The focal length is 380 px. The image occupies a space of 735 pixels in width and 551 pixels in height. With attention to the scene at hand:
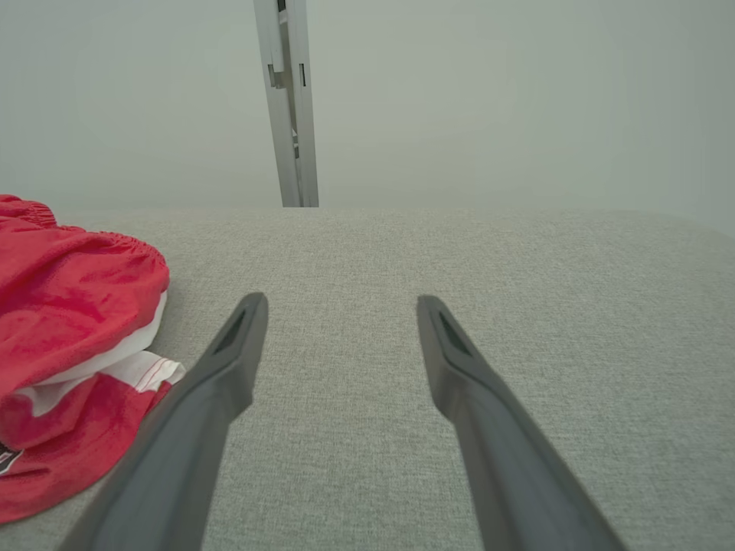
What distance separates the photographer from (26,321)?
18.4 cm

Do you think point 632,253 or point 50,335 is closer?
point 50,335

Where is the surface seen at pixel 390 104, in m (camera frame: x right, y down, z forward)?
(0.039, -0.298, 0.663)

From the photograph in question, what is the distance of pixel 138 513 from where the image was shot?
50 mm

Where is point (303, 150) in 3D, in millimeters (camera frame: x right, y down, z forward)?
(-121, -237, 707)

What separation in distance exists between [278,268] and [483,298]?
0.166m

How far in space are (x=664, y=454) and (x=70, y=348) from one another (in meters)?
0.301

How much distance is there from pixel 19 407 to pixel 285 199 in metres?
0.645

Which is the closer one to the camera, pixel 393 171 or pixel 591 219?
pixel 591 219

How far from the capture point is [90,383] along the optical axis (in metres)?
0.191

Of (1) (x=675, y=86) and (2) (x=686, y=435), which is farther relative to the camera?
(1) (x=675, y=86)

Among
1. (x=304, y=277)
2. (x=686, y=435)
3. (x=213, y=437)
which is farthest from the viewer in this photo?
(x=304, y=277)

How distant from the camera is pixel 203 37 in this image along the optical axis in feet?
1.960

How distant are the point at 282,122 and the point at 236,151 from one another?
0.356 feet

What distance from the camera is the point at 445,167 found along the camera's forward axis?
0.724 m

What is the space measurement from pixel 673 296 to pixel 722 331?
0.133 ft

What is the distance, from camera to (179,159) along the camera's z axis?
70.9cm

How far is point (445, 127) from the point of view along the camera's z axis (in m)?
0.683

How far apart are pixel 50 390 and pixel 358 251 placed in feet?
0.803

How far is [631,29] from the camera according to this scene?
604mm

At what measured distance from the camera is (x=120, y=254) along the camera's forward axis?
250 millimetres

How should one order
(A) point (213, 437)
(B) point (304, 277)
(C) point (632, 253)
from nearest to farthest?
(A) point (213, 437) < (B) point (304, 277) < (C) point (632, 253)

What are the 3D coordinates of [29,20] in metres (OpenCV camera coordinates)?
(-0.580, -0.443, 0.568)
